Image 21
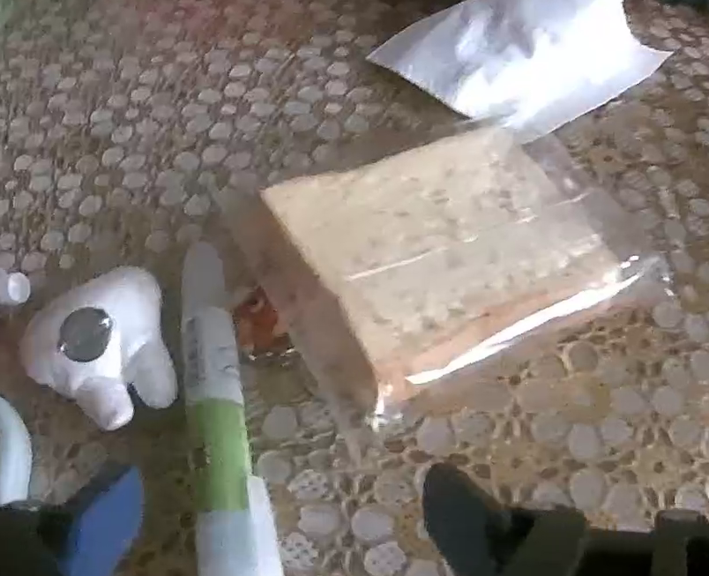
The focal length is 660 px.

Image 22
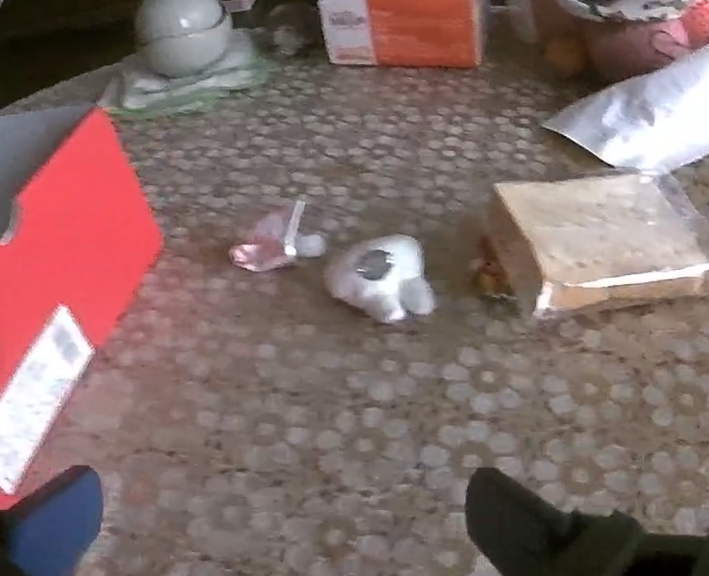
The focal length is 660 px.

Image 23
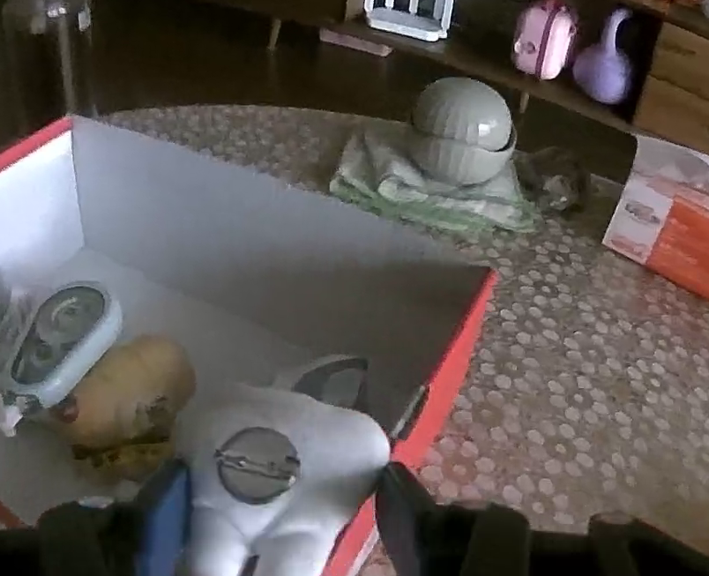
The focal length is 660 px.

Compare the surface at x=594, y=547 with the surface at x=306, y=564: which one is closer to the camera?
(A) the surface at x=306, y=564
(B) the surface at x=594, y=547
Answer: (B)
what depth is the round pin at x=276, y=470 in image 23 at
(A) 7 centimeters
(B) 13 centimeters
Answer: (B)
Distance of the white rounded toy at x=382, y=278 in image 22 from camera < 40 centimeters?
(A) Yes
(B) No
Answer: (A)
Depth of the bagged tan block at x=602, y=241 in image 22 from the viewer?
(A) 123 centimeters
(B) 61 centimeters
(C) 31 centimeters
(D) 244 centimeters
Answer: (C)
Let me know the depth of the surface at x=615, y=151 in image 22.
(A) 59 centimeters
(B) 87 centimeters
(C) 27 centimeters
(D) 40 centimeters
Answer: (D)
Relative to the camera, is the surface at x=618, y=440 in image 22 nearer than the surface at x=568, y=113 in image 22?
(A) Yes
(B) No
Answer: (A)
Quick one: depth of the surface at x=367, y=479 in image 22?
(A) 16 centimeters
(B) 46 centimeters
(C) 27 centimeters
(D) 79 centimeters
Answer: (C)
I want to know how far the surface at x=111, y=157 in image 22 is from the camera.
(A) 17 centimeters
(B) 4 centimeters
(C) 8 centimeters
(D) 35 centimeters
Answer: (D)
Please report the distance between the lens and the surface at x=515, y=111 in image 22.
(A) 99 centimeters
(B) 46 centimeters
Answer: (B)
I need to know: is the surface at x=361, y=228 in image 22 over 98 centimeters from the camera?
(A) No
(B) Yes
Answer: (A)
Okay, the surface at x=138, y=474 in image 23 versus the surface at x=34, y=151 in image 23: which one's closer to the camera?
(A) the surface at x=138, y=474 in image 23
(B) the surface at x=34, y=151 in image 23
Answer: (A)
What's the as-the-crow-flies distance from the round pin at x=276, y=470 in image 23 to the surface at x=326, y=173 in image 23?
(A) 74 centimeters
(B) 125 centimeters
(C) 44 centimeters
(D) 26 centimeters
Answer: (C)
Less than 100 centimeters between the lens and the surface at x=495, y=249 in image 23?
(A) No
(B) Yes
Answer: (B)
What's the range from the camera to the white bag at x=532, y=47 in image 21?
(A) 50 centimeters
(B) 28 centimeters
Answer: (B)
